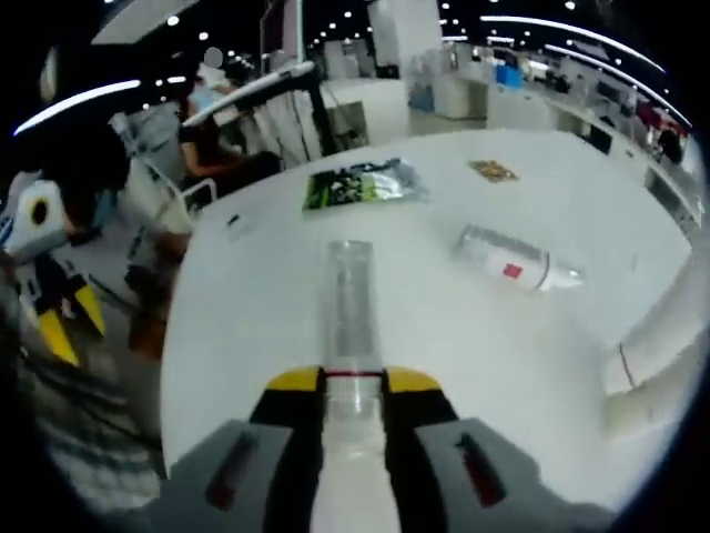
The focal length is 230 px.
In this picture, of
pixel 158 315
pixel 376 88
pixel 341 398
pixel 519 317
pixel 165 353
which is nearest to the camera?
pixel 341 398

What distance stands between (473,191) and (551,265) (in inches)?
6.15

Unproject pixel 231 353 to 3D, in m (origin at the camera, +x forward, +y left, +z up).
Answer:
(0.169, 0.106, -0.076)

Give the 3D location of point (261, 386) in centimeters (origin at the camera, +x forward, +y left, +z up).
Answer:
(14.7, 7.1, -9.2)

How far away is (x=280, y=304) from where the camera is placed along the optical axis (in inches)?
7.71

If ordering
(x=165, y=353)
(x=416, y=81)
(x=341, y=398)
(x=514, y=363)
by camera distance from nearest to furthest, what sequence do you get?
(x=341, y=398) < (x=514, y=363) < (x=165, y=353) < (x=416, y=81)

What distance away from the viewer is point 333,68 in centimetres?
359.1

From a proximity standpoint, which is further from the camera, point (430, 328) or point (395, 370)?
point (430, 328)

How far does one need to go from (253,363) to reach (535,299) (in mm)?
239

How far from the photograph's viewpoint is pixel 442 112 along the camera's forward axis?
2795mm

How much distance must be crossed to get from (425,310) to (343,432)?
0.367 ft

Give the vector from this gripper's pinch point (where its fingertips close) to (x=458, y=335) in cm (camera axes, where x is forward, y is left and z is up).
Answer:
(2.3, -6.3, 0.4)

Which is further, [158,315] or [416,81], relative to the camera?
[416,81]

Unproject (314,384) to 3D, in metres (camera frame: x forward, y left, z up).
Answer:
(0.087, 0.017, -0.050)

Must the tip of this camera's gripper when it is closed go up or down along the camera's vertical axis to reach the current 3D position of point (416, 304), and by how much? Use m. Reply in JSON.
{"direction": "up", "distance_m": 0.024}

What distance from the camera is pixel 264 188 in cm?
36.1

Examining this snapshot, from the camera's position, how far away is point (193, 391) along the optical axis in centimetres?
14.6

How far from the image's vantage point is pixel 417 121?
269.8cm

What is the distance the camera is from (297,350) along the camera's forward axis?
0.541 ft

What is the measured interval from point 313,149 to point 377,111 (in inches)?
23.70

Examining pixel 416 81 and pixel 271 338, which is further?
pixel 416 81

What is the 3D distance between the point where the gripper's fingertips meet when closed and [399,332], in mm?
41

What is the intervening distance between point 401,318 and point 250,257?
17.9cm

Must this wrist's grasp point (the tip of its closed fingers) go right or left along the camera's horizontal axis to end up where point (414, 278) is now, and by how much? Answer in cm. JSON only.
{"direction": "right", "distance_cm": 3.9}

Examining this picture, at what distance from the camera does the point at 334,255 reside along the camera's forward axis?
0.461 feet

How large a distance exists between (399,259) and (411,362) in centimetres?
9.5

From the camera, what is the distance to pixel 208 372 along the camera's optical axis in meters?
0.158
